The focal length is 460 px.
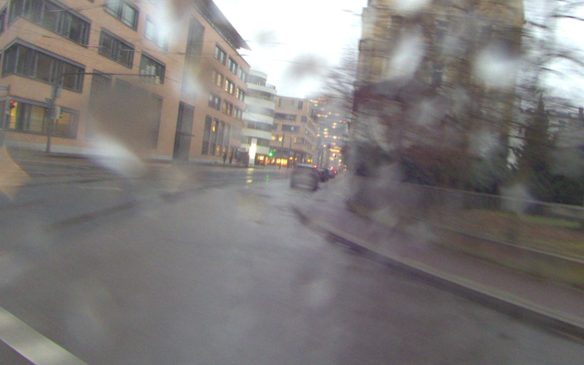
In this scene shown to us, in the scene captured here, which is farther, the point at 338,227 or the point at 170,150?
the point at 170,150

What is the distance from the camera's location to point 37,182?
13.6 metres

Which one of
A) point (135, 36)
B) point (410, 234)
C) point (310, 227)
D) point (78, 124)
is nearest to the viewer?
point (410, 234)

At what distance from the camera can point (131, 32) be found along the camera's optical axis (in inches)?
1720

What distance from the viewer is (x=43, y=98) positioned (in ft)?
108

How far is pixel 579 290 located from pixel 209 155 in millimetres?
67218

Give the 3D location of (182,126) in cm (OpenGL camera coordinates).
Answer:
(-1484, 735, -6347)

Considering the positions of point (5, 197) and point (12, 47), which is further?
point (12, 47)

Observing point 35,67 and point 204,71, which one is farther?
point 204,71

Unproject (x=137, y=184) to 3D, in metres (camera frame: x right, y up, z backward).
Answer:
(-5.57, -0.06, -17.05)

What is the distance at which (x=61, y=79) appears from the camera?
34.8 metres

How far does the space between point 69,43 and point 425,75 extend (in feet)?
104

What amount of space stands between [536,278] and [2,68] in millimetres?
37527

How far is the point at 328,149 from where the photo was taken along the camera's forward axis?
3764 cm

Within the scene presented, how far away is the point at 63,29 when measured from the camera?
3410cm

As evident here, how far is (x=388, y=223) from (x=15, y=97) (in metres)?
27.9

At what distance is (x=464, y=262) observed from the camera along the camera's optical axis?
28.4 ft

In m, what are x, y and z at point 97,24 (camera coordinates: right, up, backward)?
(-15.80, 12.40, -38.12)

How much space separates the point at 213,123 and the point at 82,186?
58615mm

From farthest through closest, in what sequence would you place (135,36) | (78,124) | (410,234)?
(135,36), (78,124), (410,234)

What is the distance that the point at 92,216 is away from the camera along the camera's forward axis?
29.7 ft

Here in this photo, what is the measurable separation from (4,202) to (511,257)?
980cm

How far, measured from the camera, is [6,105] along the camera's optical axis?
31.9m
